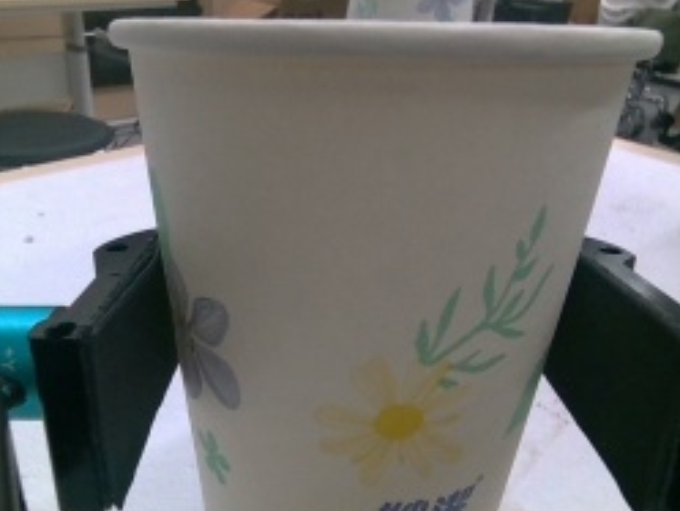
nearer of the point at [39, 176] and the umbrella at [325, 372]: No umbrella in view
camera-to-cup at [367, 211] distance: 6.3 centimetres
